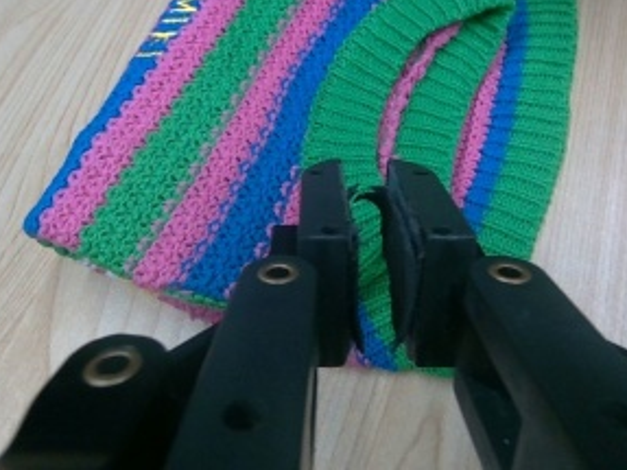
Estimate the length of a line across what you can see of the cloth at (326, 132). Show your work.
Real size: about 15.8 cm
Edge pixels: (81, 132), (564, 132)
Size in pixels = 564 - 81 = 483 px
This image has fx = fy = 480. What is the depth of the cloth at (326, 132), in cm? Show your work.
Distance from the camera = focal length * real size / size in pixels = 480 * 15.8 / 483 = 15.7 cm
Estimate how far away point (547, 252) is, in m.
0.139
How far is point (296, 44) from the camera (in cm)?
16.7
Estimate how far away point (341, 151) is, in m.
0.143
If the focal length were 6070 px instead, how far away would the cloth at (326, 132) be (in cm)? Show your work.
Distance from the camera = focal length * real size / size in pixels = 6070 * 15.8 / 483 = 198.6 cm
